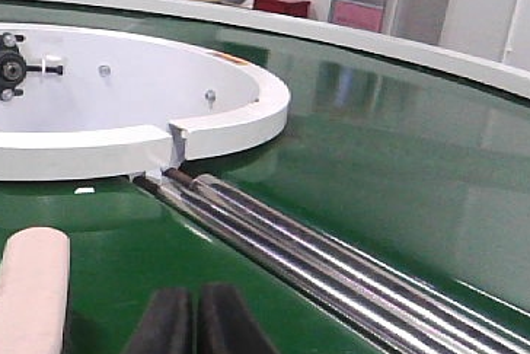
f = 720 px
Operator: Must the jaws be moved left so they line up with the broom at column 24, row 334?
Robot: yes
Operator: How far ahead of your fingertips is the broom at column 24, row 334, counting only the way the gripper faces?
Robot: 18.1 cm forward.
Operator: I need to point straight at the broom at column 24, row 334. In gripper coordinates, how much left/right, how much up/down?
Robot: 7.7 cm left; 12.4 cm down.
